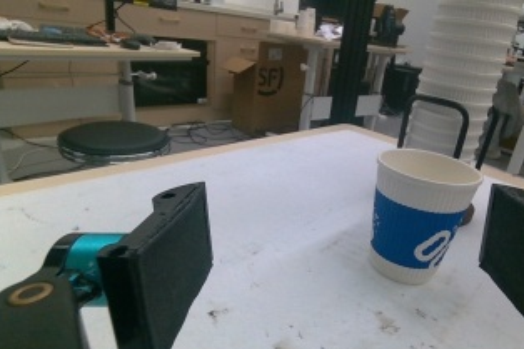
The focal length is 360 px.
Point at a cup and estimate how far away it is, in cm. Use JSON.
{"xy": [428, 181], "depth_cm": 24.3}
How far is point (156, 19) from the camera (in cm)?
229.3
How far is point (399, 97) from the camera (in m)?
3.196
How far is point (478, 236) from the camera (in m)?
0.383
